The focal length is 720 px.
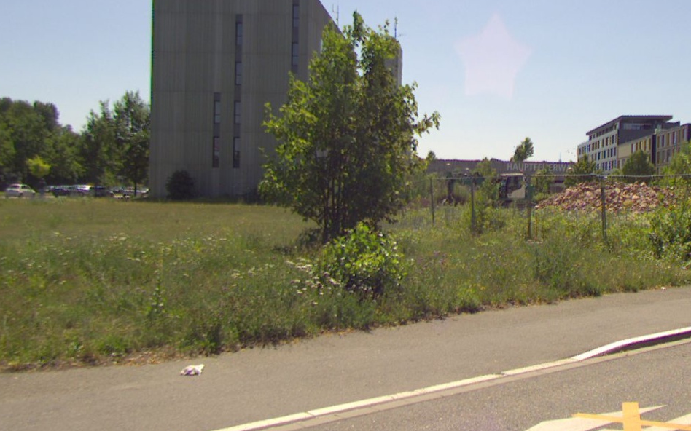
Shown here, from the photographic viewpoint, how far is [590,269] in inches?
454

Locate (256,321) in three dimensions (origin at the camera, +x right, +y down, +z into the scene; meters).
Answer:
(-0.88, 1.04, 7.58)

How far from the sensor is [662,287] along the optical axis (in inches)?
446

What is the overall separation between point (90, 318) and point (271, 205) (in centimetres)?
949

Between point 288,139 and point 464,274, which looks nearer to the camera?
point 464,274

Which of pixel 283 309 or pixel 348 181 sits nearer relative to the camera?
pixel 283 309

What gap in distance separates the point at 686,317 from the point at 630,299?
56.8 inches

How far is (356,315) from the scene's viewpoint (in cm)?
830

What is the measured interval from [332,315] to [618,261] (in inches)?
315

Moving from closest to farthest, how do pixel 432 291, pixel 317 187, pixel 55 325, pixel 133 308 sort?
pixel 55 325, pixel 133 308, pixel 432 291, pixel 317 187

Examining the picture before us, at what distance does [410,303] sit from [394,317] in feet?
1.26

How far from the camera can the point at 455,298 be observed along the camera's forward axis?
9.35 m

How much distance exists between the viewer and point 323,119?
16.0 m

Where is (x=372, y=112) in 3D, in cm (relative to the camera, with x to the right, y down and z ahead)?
(69, -242, 1764)

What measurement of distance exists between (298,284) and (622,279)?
18.9 feet

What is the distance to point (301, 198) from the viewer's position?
1537 centimetres

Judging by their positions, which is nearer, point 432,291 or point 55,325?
point 55,325

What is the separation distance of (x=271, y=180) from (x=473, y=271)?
696 centimetres

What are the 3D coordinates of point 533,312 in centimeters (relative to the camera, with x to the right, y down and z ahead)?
(239, 119, 898)

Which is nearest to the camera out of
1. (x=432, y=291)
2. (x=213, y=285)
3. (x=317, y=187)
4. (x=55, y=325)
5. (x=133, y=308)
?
(x=55, y=325)

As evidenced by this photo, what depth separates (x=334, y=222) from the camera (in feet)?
53.8

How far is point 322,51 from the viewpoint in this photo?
1681 cm

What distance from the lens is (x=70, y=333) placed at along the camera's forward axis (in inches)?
280
